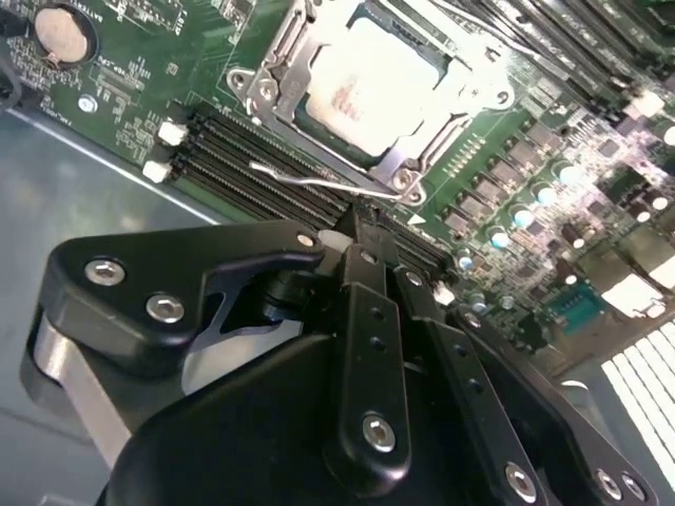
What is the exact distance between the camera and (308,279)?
4.28 inches

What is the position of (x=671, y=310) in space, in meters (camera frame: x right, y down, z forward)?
(0.150, 0.026, 0.184)

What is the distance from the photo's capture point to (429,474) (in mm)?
67

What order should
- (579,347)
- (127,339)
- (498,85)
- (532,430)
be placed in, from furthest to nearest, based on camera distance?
(579,347) → (498,85) → (532,430) → (127,339)

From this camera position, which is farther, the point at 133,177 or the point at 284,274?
the point at 133,177

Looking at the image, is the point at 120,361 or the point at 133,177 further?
the point at 133,177

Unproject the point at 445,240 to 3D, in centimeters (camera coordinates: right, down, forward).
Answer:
(5.5, -0.5, 21.1)

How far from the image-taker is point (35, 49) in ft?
0.562

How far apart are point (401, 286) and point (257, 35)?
116 mm

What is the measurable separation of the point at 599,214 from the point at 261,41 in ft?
0.561

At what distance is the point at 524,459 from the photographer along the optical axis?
70 mm

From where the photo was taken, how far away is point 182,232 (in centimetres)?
9.0

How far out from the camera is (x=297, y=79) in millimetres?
166

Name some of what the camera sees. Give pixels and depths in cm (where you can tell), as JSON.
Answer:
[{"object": "cpu cover", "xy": [283, 64], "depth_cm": 16.4}, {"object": "thin wire locking lever", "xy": [316, 181]}]

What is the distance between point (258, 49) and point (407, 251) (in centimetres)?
11.5

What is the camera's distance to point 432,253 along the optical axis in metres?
0.211

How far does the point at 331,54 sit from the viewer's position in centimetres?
15.9

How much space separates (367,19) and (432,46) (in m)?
0.027
